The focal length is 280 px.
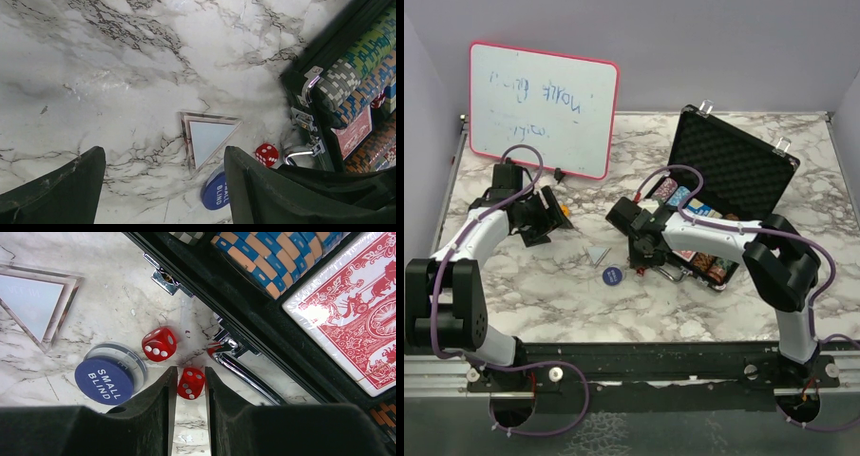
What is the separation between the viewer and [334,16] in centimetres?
27.7

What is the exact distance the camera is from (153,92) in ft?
0.661

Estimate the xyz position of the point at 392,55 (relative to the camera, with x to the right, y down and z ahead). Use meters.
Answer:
(0.194, -0.056, 0.290)

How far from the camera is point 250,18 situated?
0.726 ft

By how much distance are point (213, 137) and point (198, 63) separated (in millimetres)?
70

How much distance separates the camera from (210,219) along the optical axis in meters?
0.320

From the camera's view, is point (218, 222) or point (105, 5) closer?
point (105, 5)

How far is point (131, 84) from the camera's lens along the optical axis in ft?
0.618

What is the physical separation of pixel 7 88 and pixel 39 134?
3.5 centimetres

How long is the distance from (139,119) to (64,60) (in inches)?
2.71

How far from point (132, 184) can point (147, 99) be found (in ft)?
0.254

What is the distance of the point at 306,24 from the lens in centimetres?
26.1

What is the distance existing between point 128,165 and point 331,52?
0.201 meters

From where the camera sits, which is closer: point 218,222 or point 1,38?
point 1,38

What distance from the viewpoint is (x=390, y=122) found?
1.288ft

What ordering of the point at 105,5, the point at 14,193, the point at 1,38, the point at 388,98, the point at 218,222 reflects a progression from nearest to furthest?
the point at 14,193 → the point at 1,38 → the point at 105,5 → the point at 218,222 → the point at 388,98

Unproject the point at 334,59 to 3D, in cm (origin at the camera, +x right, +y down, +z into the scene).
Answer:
(11.8, -4.6, 25.1)

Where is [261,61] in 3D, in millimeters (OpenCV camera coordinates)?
(56, -44, 250)

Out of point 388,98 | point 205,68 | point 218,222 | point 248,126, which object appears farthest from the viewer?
point 388,98

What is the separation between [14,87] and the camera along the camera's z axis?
14.9 cm

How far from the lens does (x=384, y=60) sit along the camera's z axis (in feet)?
0.948
